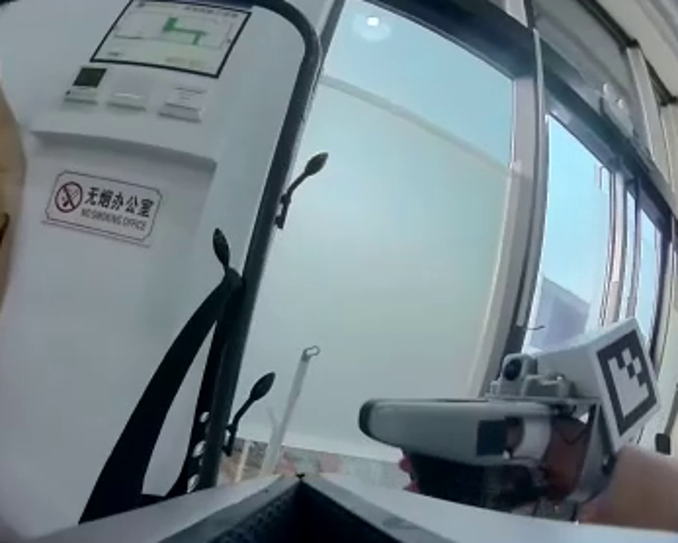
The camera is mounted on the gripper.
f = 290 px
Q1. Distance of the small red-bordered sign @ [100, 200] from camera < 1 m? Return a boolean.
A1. true

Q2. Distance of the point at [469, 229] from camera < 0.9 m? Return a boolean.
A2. false

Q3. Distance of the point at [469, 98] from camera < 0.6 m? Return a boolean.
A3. false

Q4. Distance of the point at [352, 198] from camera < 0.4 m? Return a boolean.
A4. false

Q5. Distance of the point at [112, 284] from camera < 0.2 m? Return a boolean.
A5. false

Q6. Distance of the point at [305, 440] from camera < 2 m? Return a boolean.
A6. true

